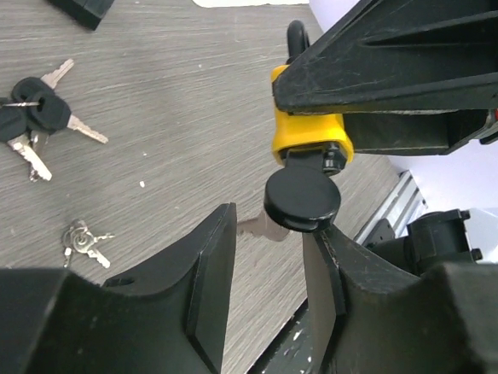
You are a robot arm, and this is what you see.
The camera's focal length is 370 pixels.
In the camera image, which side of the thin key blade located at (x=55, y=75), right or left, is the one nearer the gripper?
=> Right.
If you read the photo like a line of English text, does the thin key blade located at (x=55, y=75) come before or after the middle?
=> Before.
